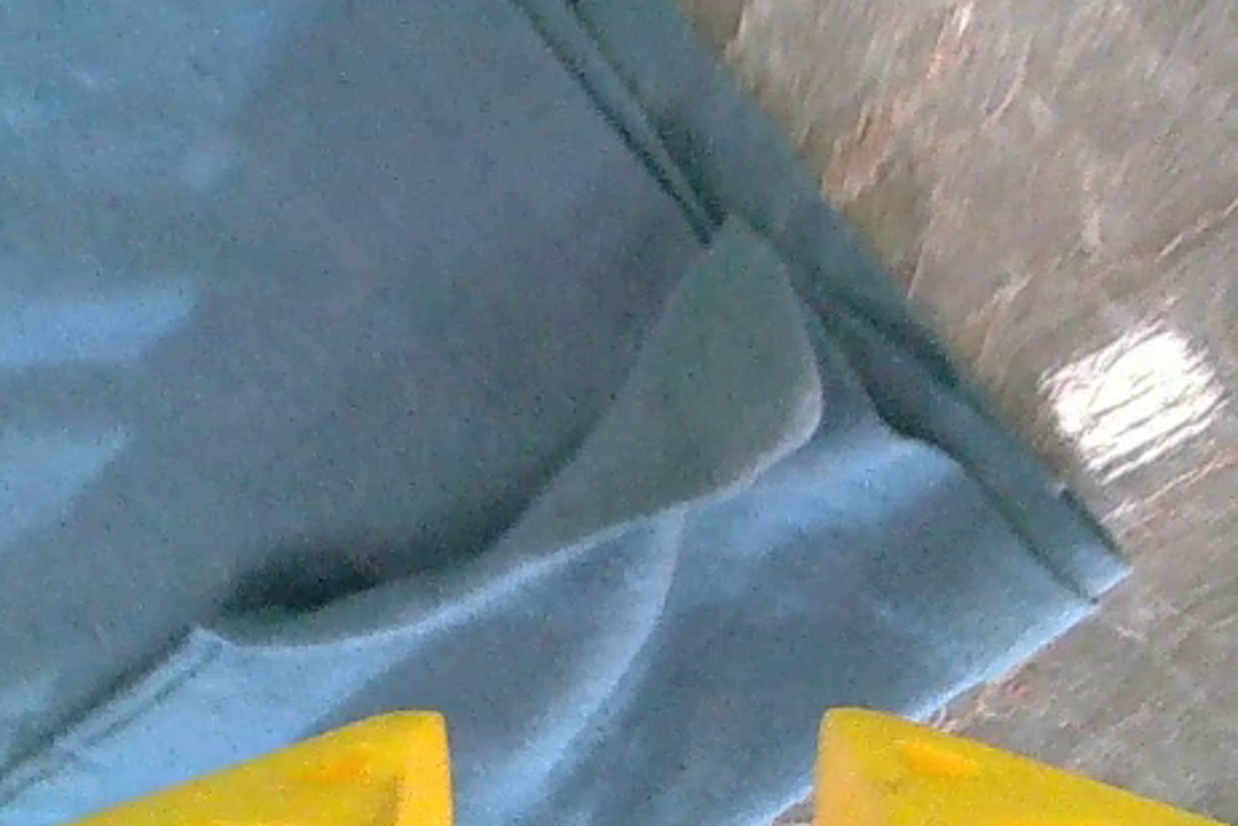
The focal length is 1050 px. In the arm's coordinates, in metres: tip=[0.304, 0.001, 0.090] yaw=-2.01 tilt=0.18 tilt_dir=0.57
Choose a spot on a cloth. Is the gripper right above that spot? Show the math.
Cloth: pixel (306, 317)
Going straight down, the gripper lands at: (706, 428)
Error right in the image ≈ -0.061 m
Error up in the image ≈ 0.015 m
Image right, in the arm's axes = (cos(yaw), sin(yaw)) = (cos(-2.01), sin(-2.01)) = (-0.425, -0.905)
Image up, in the arm's axes = (-sin(yaw), cos(yaw)) = (0.905, -0.425)
Move = error right × image right + error up × image up = -0.061 × (-0.425, -0.905) + 0.015 × (0.905, -0.425) = (0.040, 0.049) m
New position = tip + move = (0.304, 0.001) + (0.040, 0.049) = (0.344, 0.050) m
Length of the move = √(0.040² + 0.049²) = 0.063 m
Lined up (within 0.02 m)? 0.063 ≥ 0.02, so no
